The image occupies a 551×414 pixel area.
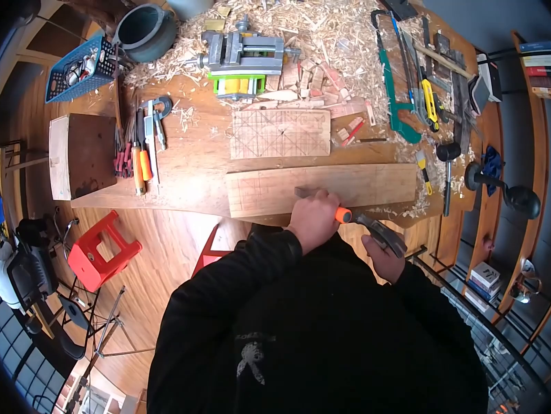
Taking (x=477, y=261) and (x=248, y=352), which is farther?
(x=477, y=261)

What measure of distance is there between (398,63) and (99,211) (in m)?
2.067

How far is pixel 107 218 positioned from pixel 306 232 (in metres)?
1.423

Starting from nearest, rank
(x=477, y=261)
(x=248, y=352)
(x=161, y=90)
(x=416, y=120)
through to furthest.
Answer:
(x=248, y=352) < (x=161, y=90) < (x=416, y=120) < (x=477, y=261)

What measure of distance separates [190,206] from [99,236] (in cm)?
143.6

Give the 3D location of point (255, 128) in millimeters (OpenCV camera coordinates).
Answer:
(-48, -185, 474)

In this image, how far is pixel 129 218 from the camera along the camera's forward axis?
1.292 meters

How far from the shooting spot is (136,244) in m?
1.309

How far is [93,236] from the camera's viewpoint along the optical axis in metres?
0.990

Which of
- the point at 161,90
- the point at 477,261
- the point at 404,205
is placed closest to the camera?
the point at 161,90

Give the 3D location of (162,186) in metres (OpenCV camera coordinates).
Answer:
(-0.311, -0.054, 0.523)

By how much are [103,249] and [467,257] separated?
3073 millimetres

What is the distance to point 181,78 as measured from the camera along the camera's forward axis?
44.6 centimetres

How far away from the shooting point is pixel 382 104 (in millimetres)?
475

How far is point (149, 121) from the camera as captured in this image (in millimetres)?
460

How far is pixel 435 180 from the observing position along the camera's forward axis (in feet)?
1.823

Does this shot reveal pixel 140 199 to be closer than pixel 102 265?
Yes

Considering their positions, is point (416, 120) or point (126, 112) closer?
point (126, 112)

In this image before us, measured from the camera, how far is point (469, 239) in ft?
3.881

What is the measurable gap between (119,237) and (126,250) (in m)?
0.102

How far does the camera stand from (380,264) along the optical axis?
1.068ft

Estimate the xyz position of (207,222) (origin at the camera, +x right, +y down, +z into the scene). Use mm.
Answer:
(-430, 101, 1298)

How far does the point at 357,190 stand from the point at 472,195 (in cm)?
57.5
